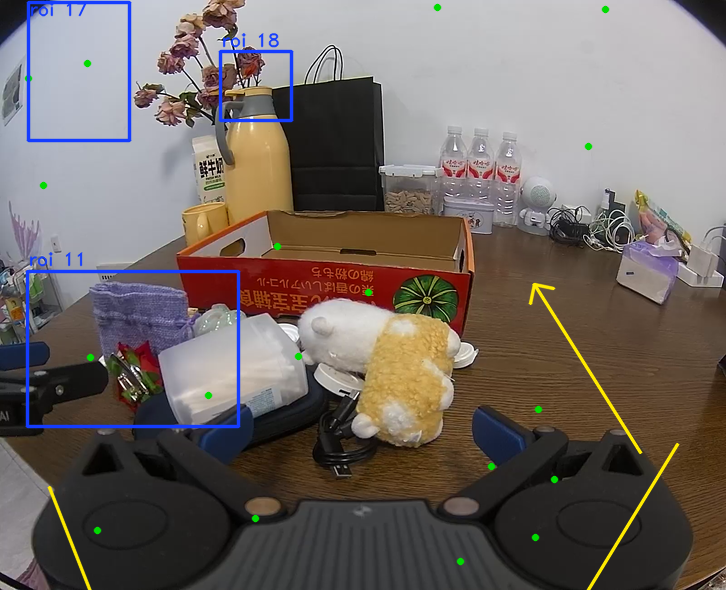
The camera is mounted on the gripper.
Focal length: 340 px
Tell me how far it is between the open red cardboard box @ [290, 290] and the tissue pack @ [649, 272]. Approx. 53.1 centimetres
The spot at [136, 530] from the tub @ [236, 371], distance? Approx. 14.4 centimetres
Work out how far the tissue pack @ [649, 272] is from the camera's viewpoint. Approx. 38.9 centimetres
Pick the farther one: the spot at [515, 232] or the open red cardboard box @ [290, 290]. The spot at [515, 232]
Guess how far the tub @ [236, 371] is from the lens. Approx. 18.0 centimetres
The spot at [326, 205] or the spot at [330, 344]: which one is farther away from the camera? The spot at [326, 205]
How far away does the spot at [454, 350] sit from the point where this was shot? Approx. 22.9 centimetres
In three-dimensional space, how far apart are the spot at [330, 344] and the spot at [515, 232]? Approx. 60.9 centimetres
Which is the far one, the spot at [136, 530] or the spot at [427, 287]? The spot at [427, 287]
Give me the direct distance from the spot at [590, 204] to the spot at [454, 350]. Approx. 73.5 centimetres
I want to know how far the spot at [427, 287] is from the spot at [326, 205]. Approx. 49.3 centimetres
